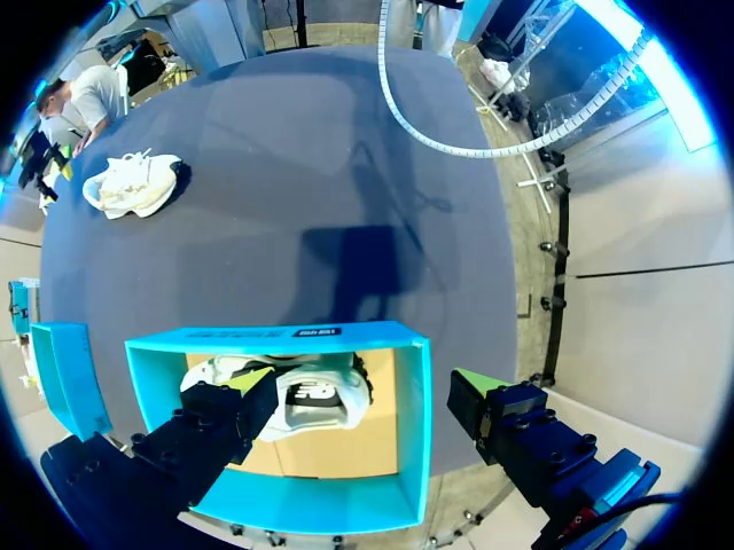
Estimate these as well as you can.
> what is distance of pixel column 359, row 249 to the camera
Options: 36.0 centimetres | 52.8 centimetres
36.0 centimetres
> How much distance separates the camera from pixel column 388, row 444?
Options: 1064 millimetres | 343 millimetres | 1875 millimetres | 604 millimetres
343 millimetres
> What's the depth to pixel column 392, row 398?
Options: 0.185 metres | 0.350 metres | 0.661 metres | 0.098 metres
0.350 metres
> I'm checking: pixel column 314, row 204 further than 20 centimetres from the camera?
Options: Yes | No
Yes
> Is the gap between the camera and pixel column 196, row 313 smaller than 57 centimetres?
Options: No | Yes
Yes
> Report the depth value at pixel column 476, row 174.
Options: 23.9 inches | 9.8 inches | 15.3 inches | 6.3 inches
15.3 inches
